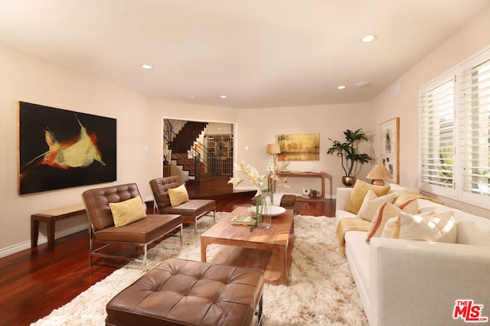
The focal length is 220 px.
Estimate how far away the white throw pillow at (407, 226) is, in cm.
158.6
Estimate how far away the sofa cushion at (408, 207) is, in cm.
209.0
